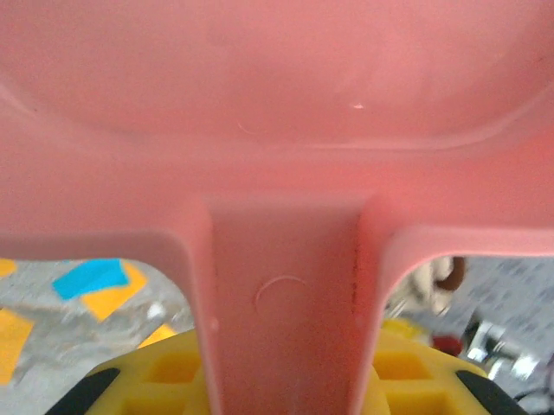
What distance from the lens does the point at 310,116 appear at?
70 mm

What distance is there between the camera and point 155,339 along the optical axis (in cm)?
38.8

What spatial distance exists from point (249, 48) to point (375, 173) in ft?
0.114

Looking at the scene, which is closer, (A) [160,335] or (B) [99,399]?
(B) [99,399]

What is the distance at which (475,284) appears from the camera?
2.422 feet

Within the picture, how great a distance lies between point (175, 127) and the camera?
7.0 cm

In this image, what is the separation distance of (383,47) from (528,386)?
33.41 inches

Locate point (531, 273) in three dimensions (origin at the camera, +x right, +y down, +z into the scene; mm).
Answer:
(497, 131, 668)

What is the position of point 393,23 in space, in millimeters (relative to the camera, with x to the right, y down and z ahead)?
(21, -35, 64)

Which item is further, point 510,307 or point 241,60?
point 510,307

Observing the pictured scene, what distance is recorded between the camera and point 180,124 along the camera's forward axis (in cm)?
7.0

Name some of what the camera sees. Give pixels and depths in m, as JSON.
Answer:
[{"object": "dustpan", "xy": [277, 130], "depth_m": 0.070}]

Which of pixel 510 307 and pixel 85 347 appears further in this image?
pixel 510 307

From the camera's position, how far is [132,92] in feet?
0.223

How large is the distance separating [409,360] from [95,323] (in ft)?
1.201

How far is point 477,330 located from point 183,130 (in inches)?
15.73

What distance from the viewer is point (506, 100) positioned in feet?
0.221

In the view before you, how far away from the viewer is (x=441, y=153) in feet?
0.205
